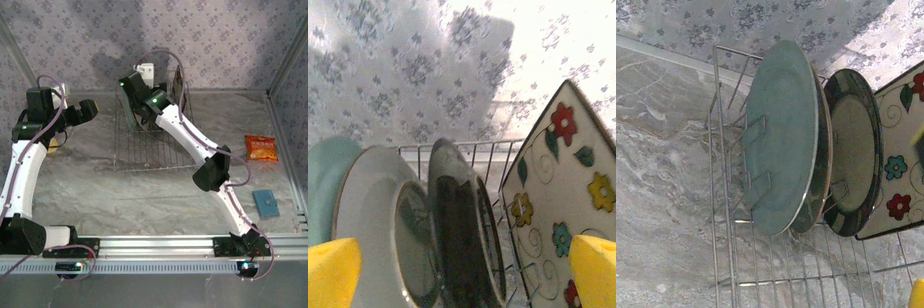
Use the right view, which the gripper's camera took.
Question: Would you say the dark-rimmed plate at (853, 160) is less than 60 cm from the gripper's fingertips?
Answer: Yes

